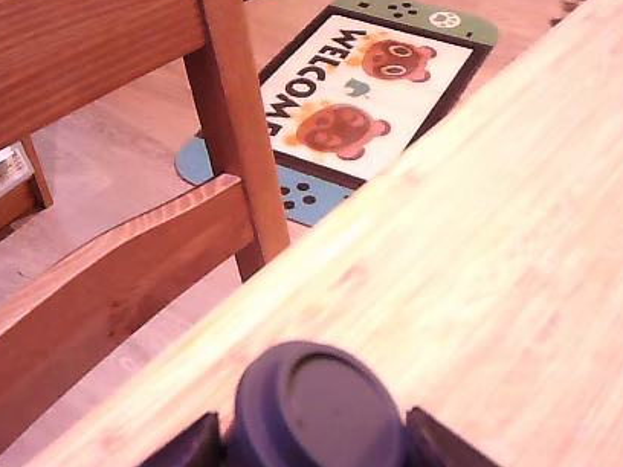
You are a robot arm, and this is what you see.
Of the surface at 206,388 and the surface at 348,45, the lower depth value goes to the surface at 206,388.
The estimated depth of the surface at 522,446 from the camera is 165 mm.
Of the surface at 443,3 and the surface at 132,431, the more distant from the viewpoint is the surface at 443,3.
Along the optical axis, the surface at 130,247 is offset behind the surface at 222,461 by 253 mm.
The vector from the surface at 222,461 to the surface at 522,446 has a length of 80 mm.
